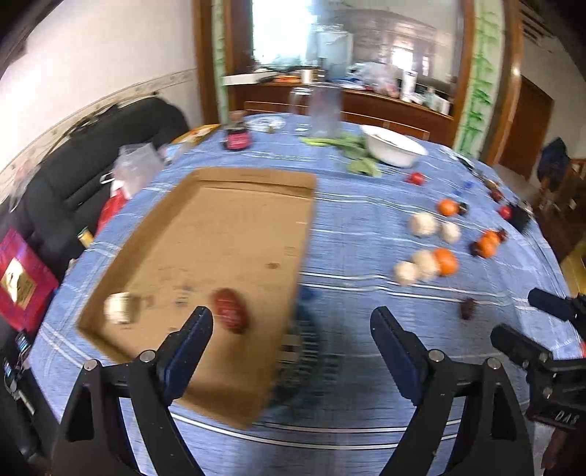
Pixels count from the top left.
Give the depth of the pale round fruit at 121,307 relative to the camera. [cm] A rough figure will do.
17

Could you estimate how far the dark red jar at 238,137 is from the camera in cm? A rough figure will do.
44

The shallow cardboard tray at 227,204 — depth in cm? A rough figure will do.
32

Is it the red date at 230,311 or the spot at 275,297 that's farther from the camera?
spot at 275,297

